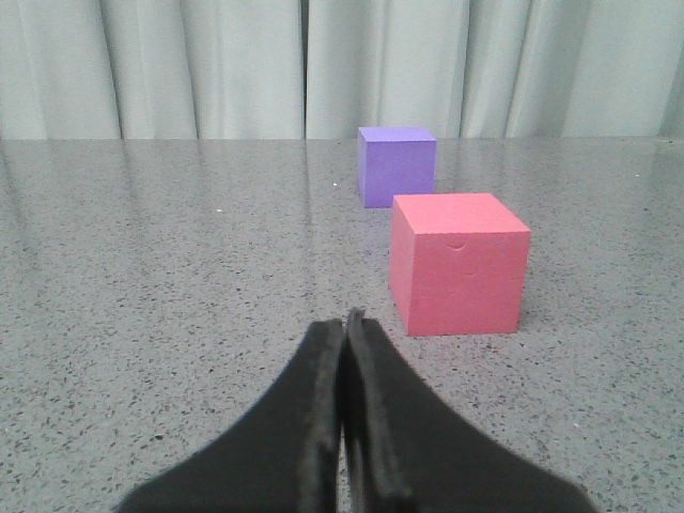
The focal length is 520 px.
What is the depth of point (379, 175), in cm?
45.5
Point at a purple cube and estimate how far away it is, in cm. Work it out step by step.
Location: (395, 154)
Edge pixels: (359, 167), (434, 167)
Apparent size = 434 - 359 = 75 px
Real size ~ 6.5 cm
Distance = focal length * real size / apparent size = 520 * 6.5 / 75 = 45.1 cm
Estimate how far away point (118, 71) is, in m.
0.675
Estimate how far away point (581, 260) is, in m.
0.370
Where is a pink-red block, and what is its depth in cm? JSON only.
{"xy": [460, 248], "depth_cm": 26.3}
